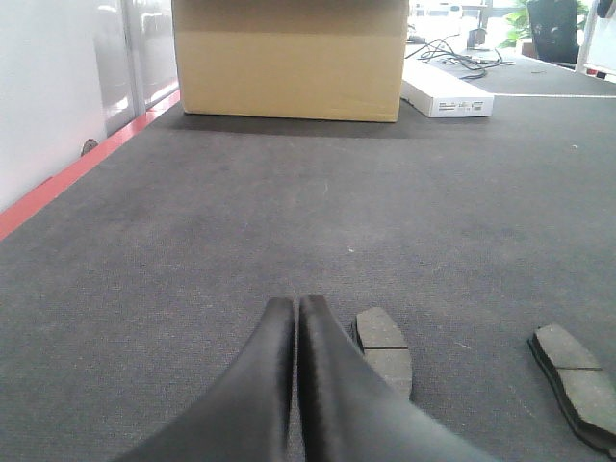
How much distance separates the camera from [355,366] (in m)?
0.09

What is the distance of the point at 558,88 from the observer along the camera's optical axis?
1343mm

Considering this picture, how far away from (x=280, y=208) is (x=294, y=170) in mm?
137

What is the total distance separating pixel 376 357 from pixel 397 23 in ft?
2.41

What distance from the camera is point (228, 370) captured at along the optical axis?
0.10m

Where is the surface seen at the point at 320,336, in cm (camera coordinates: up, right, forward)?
(-2.6, 0.6, 9.9)

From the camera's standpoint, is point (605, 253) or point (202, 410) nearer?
point (202, 410)

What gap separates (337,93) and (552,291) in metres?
0.63

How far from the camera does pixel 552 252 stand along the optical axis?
0.49 m

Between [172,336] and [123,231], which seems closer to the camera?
[172,336]

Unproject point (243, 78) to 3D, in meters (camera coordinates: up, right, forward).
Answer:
(0.268, -0.104, 0.959)

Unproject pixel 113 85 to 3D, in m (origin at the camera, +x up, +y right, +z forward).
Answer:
(0.246, -0.354, 0.933)

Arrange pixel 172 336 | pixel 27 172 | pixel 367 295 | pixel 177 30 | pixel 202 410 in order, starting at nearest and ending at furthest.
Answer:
1. pixel 202 410
2. pixel 172 336
3. pixel 367 295
4. pixel 27 172
5. pixel 177 30

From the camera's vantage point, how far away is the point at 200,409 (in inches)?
2.85

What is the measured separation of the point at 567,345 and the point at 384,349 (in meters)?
0.13

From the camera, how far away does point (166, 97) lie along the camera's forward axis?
123.5 cm

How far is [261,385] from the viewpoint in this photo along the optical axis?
8.1 centimetres

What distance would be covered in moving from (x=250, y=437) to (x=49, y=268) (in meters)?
0.45

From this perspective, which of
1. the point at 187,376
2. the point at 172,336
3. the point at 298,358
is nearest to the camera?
the point at 298,358

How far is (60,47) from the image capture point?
73.0 cm

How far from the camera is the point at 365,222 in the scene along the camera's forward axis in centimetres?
54.7

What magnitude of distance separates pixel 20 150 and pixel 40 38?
0.561 ft

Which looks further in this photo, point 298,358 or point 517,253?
point 517,253
